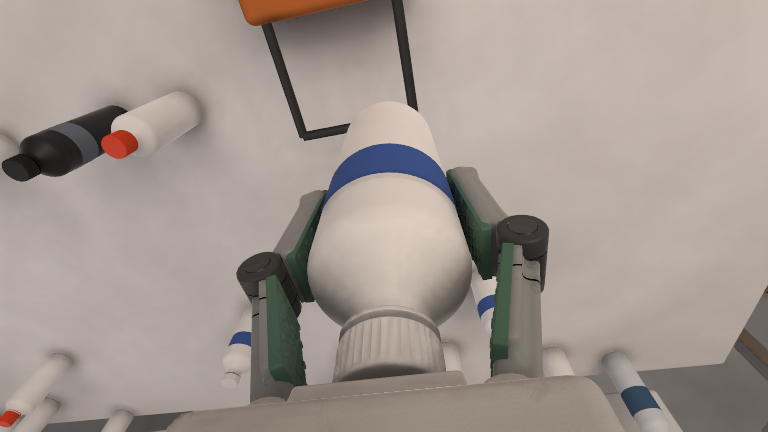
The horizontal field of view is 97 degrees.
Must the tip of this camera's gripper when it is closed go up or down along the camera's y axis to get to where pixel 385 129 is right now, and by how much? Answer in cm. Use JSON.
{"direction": "up", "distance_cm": 3.9}

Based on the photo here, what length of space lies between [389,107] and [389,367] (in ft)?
0.501

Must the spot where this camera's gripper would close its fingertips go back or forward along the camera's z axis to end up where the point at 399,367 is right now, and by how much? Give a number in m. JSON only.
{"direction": "back", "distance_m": 0.084}

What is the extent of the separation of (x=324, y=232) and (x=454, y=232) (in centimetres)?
4.0

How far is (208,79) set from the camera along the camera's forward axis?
500 millimetres

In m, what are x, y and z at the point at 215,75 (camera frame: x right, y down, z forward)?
(-0.246, -0.205, 0.497)

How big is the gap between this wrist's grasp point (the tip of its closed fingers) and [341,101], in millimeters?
400

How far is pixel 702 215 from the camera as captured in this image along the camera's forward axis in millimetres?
611

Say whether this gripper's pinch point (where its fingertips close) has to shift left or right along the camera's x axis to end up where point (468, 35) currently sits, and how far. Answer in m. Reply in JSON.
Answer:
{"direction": "right", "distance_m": 0.112}

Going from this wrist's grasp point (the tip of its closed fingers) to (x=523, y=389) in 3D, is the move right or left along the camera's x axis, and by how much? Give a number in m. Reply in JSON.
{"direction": "right", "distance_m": 0.019}

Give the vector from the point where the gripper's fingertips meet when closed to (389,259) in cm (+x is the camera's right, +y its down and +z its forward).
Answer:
(-0.1, 1.4, -6.2)

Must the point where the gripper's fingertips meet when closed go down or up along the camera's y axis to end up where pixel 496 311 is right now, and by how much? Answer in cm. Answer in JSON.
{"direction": "down", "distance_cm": 2.6}

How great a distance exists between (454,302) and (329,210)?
5.1 centimetres

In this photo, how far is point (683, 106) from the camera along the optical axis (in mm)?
509

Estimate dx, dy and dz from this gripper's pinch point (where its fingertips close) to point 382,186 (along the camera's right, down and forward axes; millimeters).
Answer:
(-3, -8, -46)

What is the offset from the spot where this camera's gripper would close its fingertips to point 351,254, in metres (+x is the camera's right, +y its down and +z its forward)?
(-0.012, 0.013, -0.060)

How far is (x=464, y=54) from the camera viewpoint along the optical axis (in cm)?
47.6

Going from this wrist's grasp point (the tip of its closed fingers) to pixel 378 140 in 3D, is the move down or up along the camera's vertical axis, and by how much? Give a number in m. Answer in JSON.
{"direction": "up", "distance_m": 0.031}

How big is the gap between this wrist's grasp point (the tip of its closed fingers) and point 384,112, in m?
0.061

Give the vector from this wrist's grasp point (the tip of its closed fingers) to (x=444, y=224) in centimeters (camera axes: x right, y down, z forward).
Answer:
(1.5, 0.5, -5.5)
